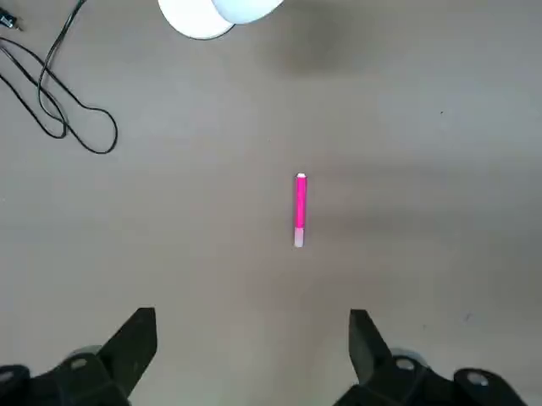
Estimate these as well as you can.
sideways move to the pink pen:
right by 4.8 cm
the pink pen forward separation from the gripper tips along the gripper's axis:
43.3 cm
